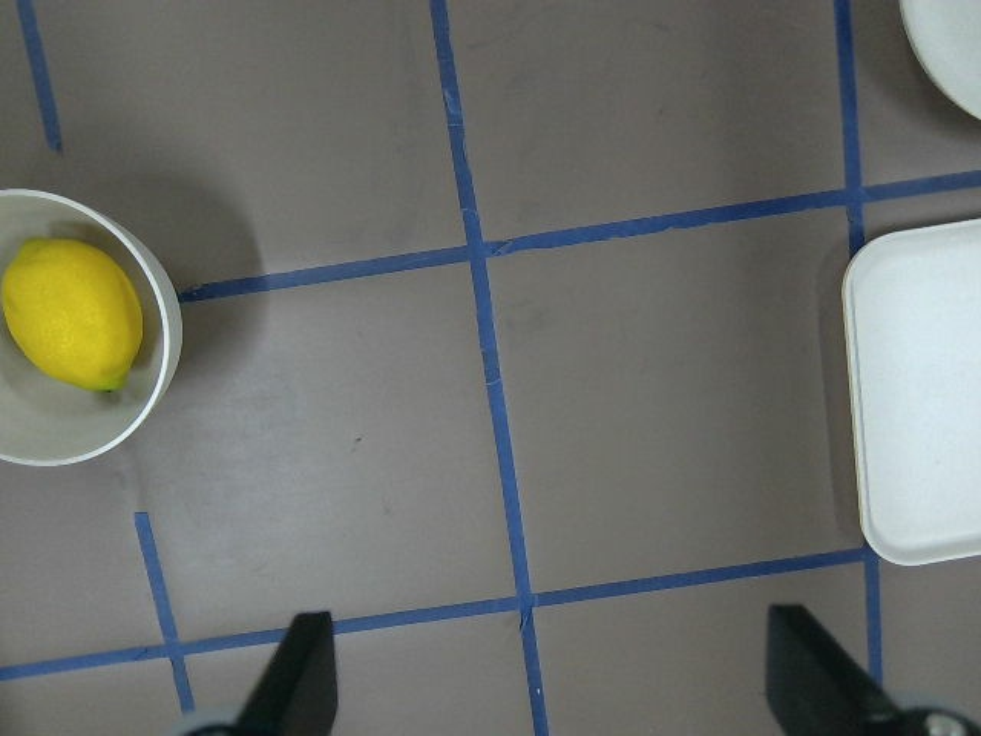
How far is the bowl seen at column 55, row 422 from the end effector fingertips? I need it in millimeters.
Around 387 mm.
